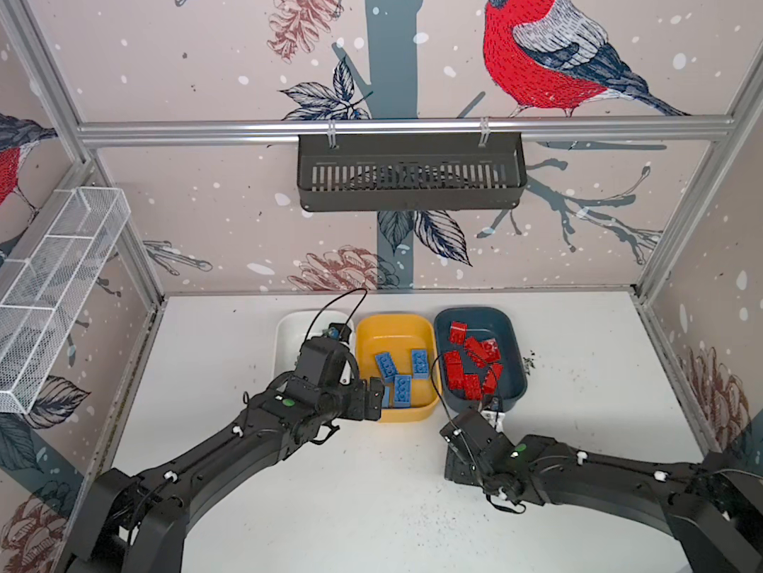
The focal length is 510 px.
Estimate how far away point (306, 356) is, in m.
0.68
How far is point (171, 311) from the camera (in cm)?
122.5
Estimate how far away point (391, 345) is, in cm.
110.5
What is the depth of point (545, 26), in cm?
85.2
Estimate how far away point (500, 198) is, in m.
0.94
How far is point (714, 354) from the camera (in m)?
1.02
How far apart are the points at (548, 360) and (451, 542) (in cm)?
45.3
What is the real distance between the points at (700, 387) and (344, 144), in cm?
87.7
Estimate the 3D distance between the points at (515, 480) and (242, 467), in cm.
33.4
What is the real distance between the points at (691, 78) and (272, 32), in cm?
72.5
